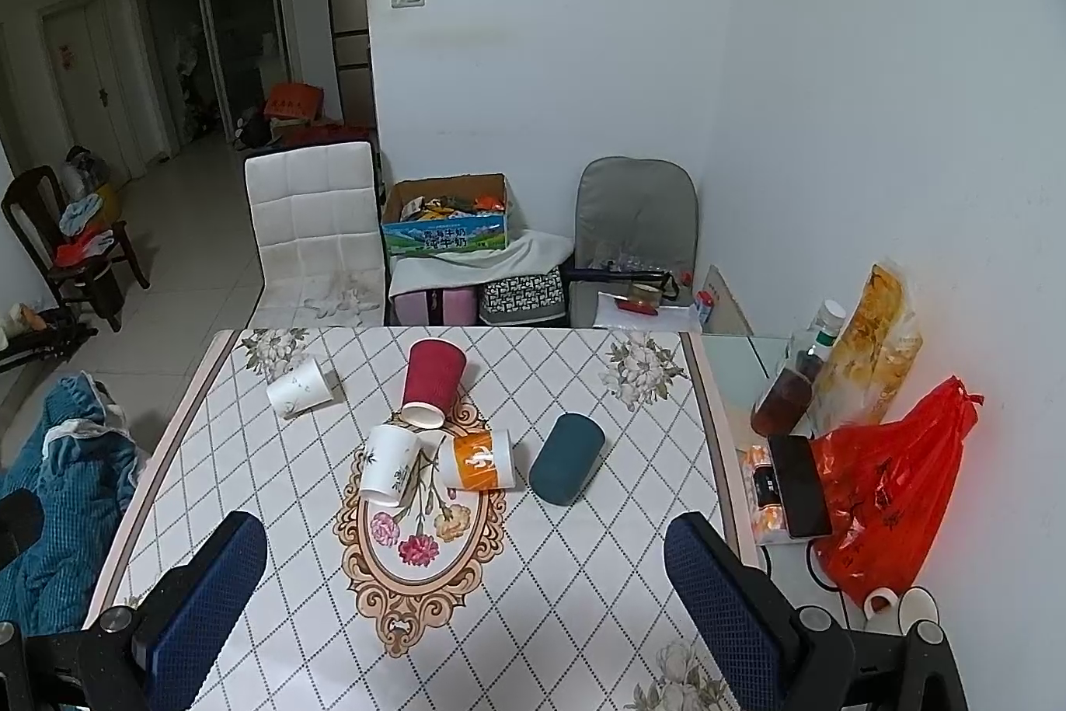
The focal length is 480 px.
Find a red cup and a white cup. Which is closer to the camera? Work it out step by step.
Red cup: pixel (436, 364), depth ≈ 67.6 cm
White cup: pixel (392, 447), depth ≈ 58.8 cm
Comparison: 58.8 < 67.6
Answer: white cup
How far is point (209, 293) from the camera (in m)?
2.16
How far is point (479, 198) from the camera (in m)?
1.37
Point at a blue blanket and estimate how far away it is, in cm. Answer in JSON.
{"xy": [86, 482], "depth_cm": 83.6}
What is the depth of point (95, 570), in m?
0.79
